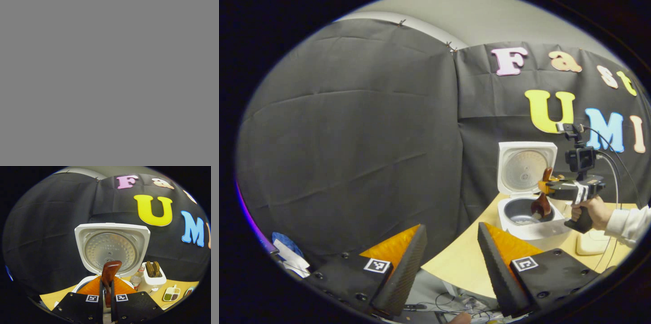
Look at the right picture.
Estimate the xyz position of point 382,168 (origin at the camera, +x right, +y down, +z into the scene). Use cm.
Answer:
(-25.6, 3.2, 66.0)

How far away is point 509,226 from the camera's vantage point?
37.7 cm

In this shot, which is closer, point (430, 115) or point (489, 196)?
point (430, 115)

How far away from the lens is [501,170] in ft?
1.739

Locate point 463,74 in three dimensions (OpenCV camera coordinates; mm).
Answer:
(220, -856, 1002)

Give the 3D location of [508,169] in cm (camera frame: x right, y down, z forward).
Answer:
(29.6, 3.4, 52.5)

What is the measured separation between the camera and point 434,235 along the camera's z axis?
93.3 cm

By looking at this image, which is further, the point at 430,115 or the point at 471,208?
the point at 471,208

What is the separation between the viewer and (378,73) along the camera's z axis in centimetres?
57.3

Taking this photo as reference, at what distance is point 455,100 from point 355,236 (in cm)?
120.7

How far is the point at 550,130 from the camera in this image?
27.27 inches

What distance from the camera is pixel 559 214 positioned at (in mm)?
351

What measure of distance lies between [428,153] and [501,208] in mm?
551

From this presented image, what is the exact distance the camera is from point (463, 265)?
37.4 centimetres

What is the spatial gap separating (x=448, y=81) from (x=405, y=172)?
851 millimetres

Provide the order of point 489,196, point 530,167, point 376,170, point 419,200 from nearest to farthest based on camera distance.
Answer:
point 530,167 → point 376,170 → point 419,200 → point 489,196

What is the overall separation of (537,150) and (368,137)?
2.350ft

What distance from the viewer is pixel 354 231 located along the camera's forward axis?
0.533 metres

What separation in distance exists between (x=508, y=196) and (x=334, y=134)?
107.5 centimetres

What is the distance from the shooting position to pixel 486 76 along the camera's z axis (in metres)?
0.895

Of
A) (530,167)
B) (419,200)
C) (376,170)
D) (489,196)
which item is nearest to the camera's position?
(530,167)

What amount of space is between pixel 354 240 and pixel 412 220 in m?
0.384

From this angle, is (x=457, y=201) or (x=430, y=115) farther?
(x=457, y=201)
